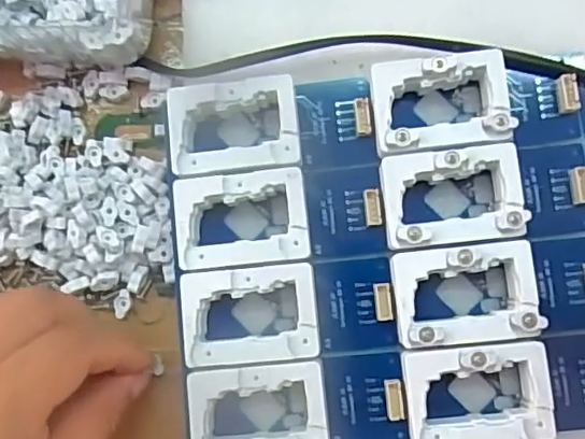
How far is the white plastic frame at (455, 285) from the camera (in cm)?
25.3
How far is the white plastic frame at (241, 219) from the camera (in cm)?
26.4
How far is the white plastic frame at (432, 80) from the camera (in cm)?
26.3
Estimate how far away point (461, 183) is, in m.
0.249
